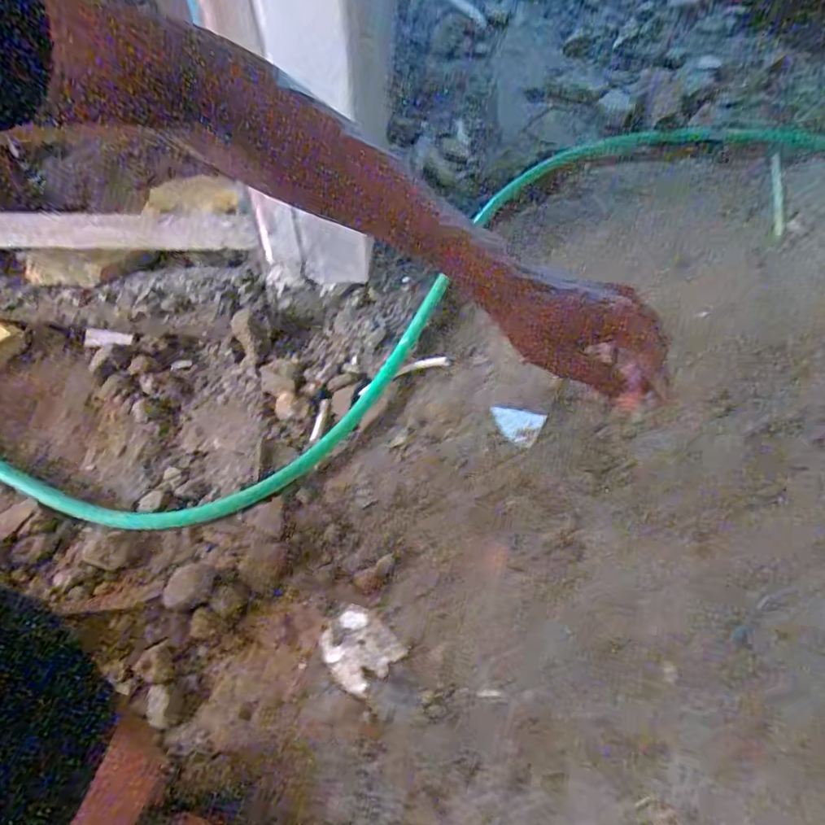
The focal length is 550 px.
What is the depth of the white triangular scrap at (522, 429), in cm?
71.7
